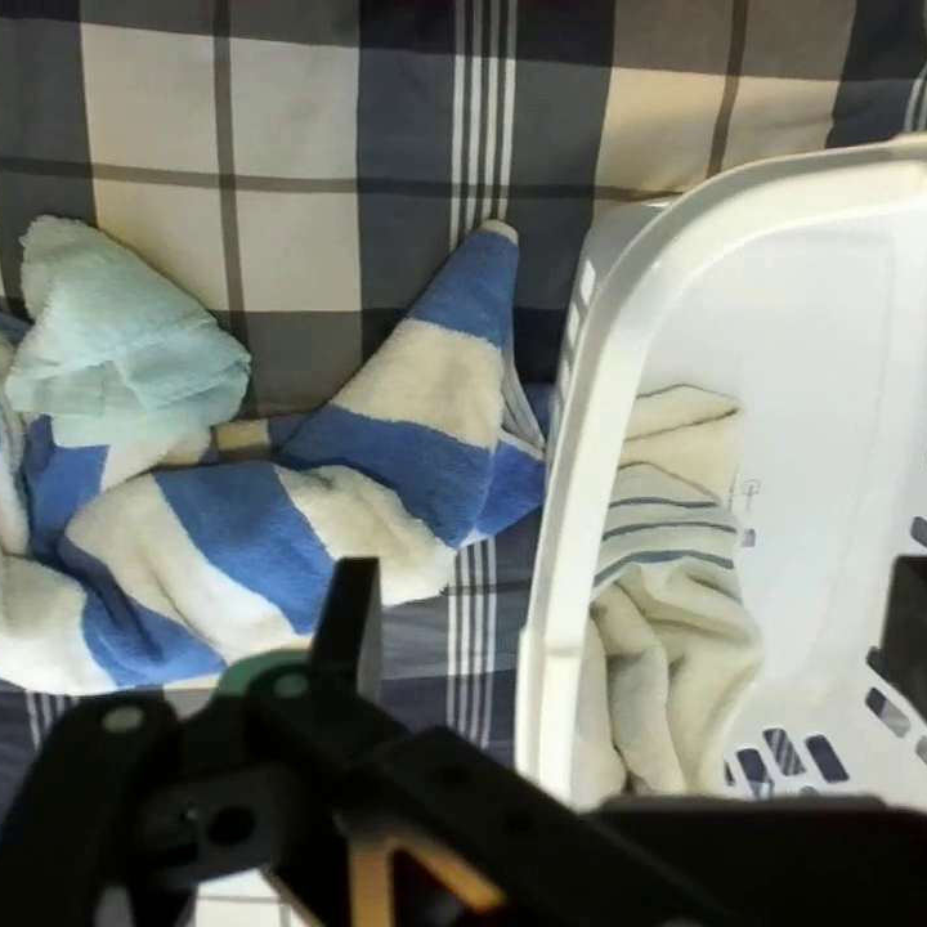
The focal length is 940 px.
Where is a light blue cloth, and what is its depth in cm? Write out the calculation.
Position in the image: (131, 368)
Edge pixels: (23, 294), (205, 429)
Span in the image = √((205 - 23)² + (429 - 294)²) = 227 px
True span ≈ 13.2 cm
Depth = focal length × true span / span in the image = 940 × 13.2 / 227 = 54.7 cm
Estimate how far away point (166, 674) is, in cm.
63.1
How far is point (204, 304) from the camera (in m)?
0.601
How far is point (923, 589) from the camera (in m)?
0.147
